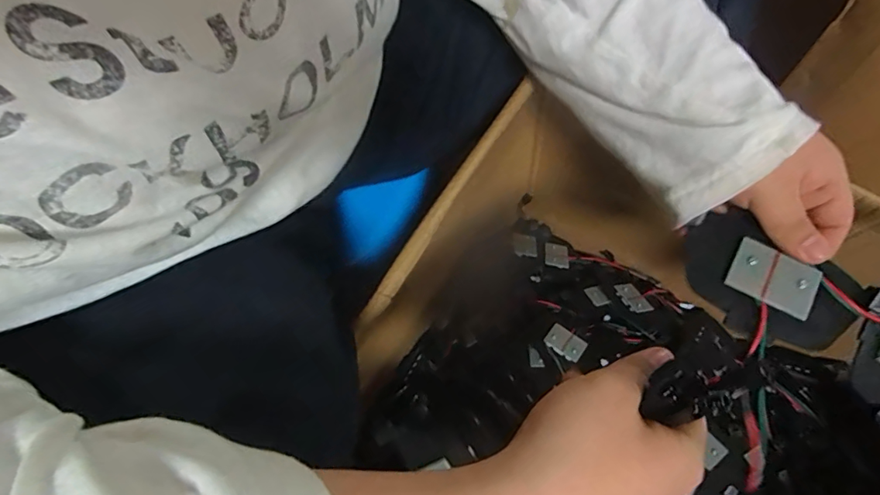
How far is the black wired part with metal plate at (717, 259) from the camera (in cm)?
27.3
